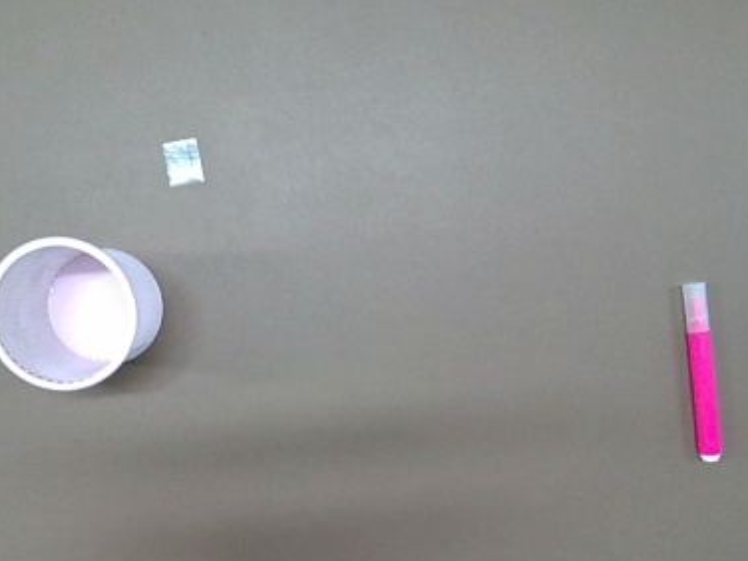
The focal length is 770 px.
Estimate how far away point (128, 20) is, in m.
0.522
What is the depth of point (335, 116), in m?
0.531
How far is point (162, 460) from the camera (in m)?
0.571
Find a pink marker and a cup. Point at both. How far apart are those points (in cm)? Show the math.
Pink marker: at (707, 422), depth ≈ 55.8 cm
Cup: at (70, 307), depth ≈ 54.8 cm
Difference across the image ≈ 46.7 cm
Depth difference = 55.8 − 54.8 = 1.0 cm
Distance = √(difference across the image² + depth difference²) = √(46.7² + 1.0²) = 46.7 cm
